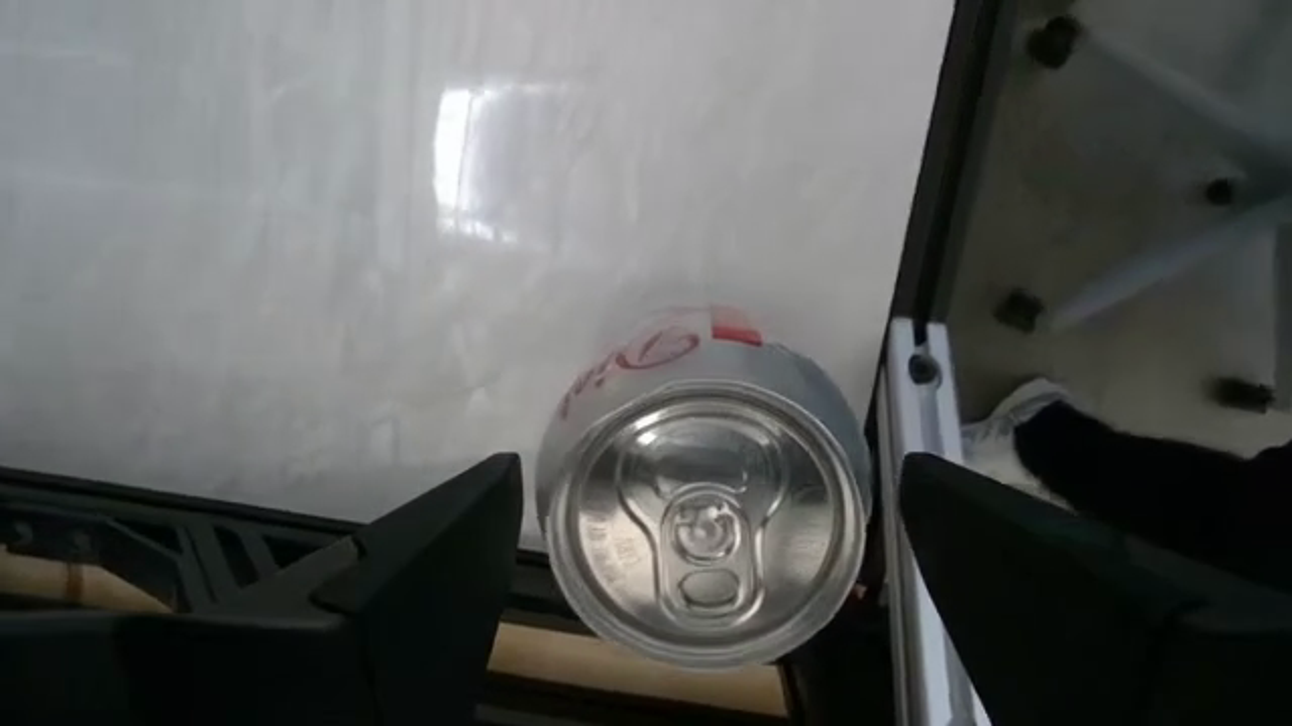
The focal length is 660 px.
How wide does the silver-and-red canned beverage measure, in millimeters? Answer in JSON. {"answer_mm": 61}
At what distance from the camera does the silver-and-red canned beverage appear, in millimeters? Answer in JSON. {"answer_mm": 111}
